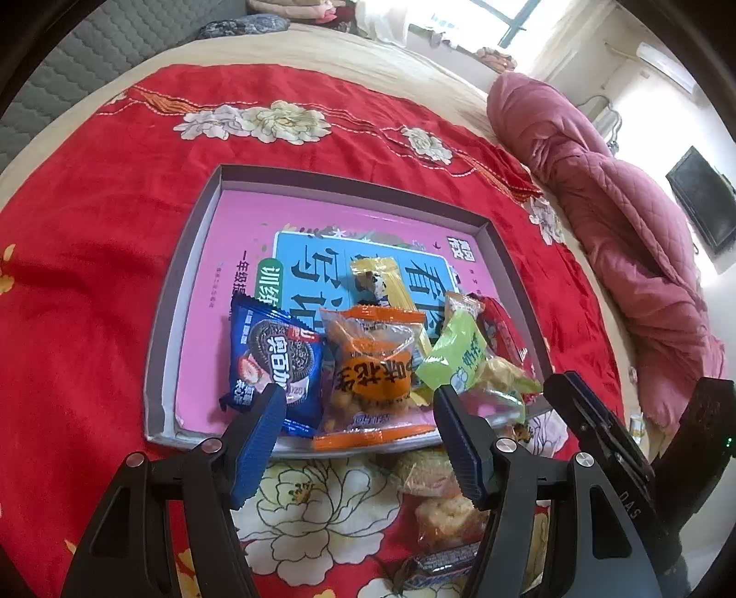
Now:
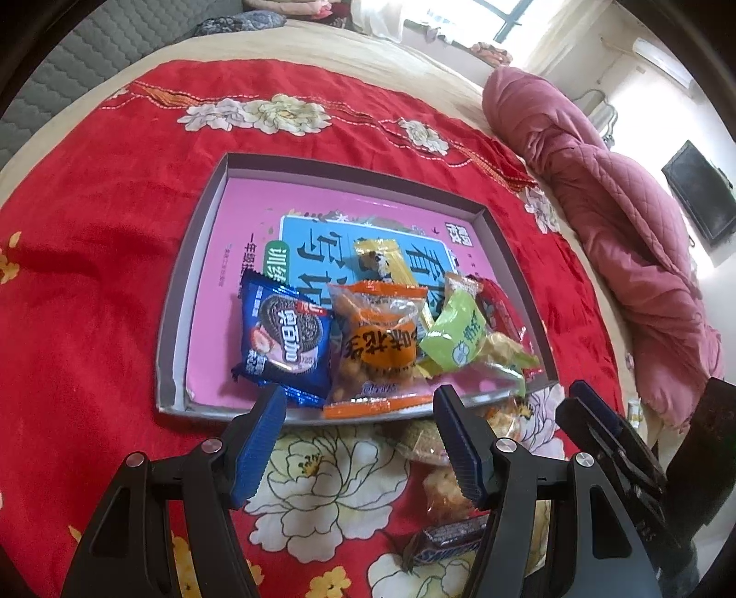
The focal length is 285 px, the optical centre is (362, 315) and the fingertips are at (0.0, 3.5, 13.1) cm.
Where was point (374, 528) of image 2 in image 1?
[365, 553]
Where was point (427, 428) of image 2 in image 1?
[421, 459]
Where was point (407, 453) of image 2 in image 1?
[399, 486]
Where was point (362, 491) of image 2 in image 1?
[353, 518]
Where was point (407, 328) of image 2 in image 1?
[402, 359]
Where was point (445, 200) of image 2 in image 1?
[447, 213]
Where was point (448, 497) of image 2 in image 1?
[439, 527]
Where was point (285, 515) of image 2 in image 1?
[275, 541]
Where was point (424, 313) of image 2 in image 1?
[421, 338]
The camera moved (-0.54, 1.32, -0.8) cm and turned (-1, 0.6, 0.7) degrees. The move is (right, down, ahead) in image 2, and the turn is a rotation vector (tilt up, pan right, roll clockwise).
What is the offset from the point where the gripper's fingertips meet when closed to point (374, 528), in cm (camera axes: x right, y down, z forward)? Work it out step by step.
Match in image 1: (365, 553)
Lens distortion: too large to triangulate
Estimated depth: about 14.2 cm
Right of the camera: about 0.8 cm
Down from the camera: about 13.4 cm
From the fingertips = (right, down, depth) - fingertips = (0.8, 13.4, 14.2) - (0.0, 3.5, 13.1) = (0.8, 9.9, 1.1) cm
Would closing now pinch that exact spot? no
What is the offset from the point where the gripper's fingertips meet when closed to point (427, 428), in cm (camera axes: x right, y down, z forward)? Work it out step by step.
Match in image 1: (421, 459)
Lens distortion: too large to triangulate
Estimated depth: about 15.5 cm
Right of the camera: about 3.9 cm
Down from the camera: about 6.6 cm
From the fingertips = (right, down, depth) - fingertips = (3.9, 6.6, 15.5) - (0.0, 3.5, 13.1) = (3.9, 3.1, 2.4) cm
Would closing now pinch that exact spot? no
